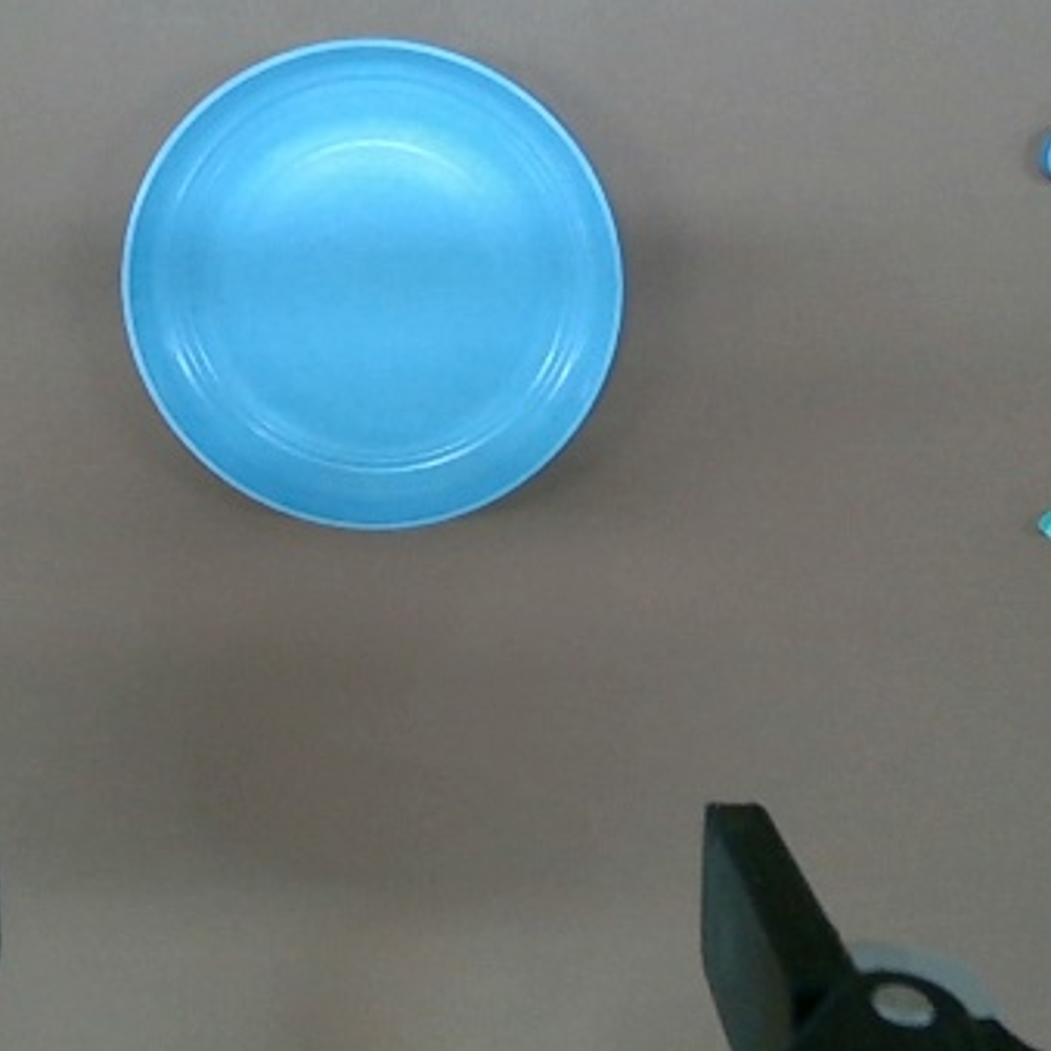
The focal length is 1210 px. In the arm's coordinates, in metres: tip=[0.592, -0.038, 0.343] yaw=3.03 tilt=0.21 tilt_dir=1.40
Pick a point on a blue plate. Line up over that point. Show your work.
Blue plate: pixel (373, 286)
Where the gripper would land: (413, 278)
Error right in the picture ≈ -0.017 m
Error up in the picture ≈ -0.004 m
Picture right, in the arm's axes = (cos(yaw), sin(yaw)) = (cos(3.03), sin(3.03)) = (-0.994, 0.111)
Picture up, in the arm's axes = (-sin(yaw), cos(yaw)) = (-0.111, -0.994)
Move = error right × picture right + error up × picture up = -0.017 × (-0.994, 0.111) + (-0.004) × (-0.111, -0.994) = (0.017, 0.002) m
Target = tip + move = (0.592, -0.038) + (0.017, 0.002) = (0.609, -0.036) m
Length of the move = √(0.017² + 0.002²) = 0.017 m
Already lined up (within 0.02 m)? 0.017 < 0.02, so yes
